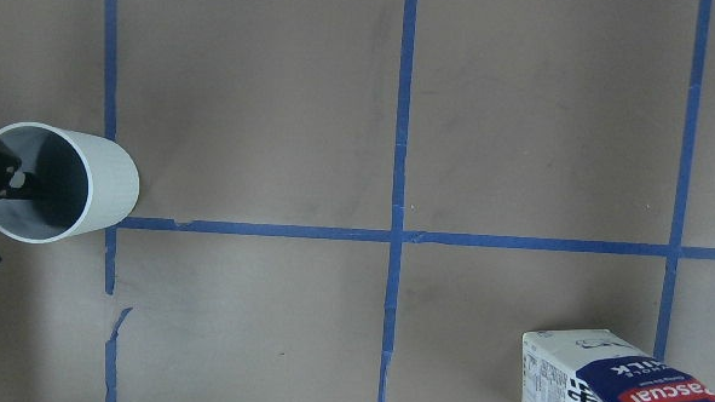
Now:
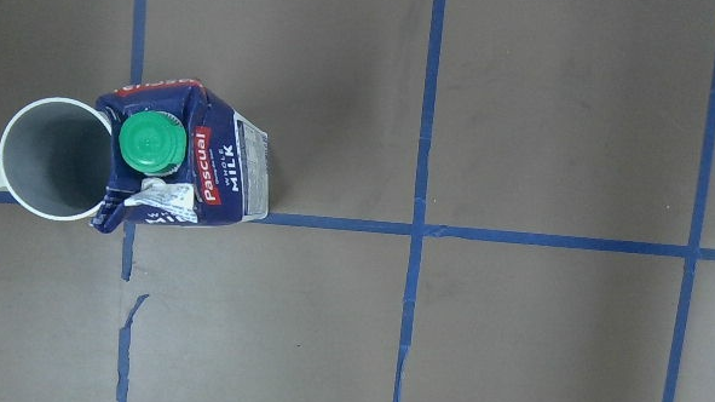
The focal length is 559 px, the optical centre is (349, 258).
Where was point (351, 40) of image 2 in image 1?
[323, 48]
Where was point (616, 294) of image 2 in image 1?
[598, 295]
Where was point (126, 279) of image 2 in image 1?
[109, 293]
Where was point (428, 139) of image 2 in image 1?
[404, 146]
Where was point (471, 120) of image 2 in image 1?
[446, 125]
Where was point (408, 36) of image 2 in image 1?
[380, 43]
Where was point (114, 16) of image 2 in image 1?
[85, 32]
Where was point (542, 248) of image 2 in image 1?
[522, 251]
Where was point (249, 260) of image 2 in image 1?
[230, 272]
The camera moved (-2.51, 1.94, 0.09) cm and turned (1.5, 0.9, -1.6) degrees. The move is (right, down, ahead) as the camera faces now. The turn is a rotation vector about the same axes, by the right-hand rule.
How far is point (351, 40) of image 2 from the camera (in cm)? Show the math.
In image 1: (323, 48)
Lens distortion: small
With the camera's turn undone = (323, 48) rotated by (-1.5, -0.9, 1.6) degrees = (320, 64)
Parallax in x = 320 - 351 = -31 px
Pixels from centre = 320 - 349 = -29 px
Depth = (focal length * move right - pixels from centre * move ahead) / parallax = (559 * (-2.51) - (-29) * 0.09) / (-31) = (-1403.09 - (-2.61)) / (-31) = -1400.48 / (-31) = 45.2 cm
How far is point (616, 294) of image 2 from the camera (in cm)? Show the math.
In image 1: (598, 295)
Lens distortion: small
With the camera's turn undone = (598, 295) rotated by (-1.5, -0.9, 1.6) degrees = (587, 316)
Parallax in x = 587 - 616 = -29 px
Pixels from centre = 587 - 349 = 238 px
Depth = (focal length * move right - pixels from centre * move ahead) / parallax = (559 * (-2.51) - 238 * 0.09) / (-29) = (-1403.09 - 21.42) / (-29) = -1424.51 / (-29) = 49.1 cm
